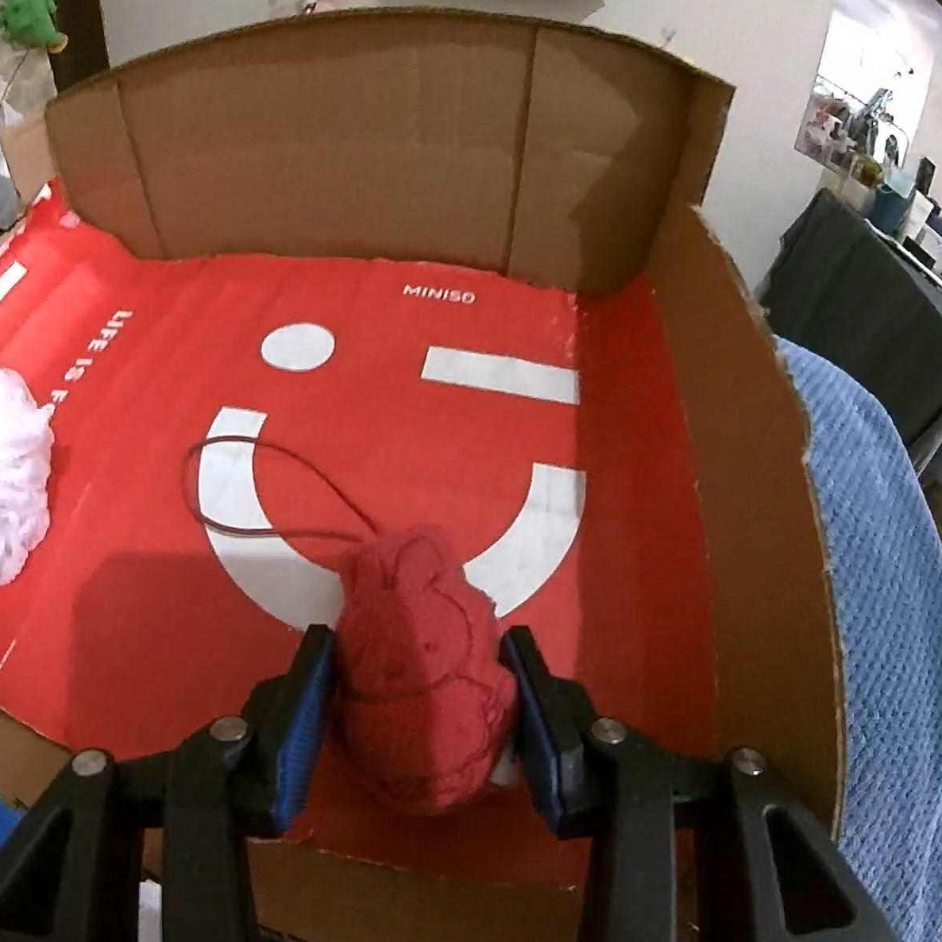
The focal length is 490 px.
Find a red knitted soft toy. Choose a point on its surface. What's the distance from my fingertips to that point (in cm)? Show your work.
Where the fingertips would meet: pixel (420, 649), depth: about 12.9 cm
Red knitted soft toy: pixel (418, 670), depth: about 9.5 cm
Forward = object depth - fingertip depth = 9.5 - 12.9 = -3.4 cm
Right of the fingertips: about -0.1 cm
Down from the fingertips: about -0.5 cm
Straight-line distance = sqrt(forward^2 + right^2 + down^2) = sqrt((-3.4)^2 + (-0.1)^2 + (-0.5)^2) = 3.4 cm
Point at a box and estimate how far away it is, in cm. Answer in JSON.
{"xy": [677, 163], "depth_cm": 14.7}
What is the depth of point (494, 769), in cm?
9.1
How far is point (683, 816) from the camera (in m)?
0.062
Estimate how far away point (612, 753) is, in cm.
6.9
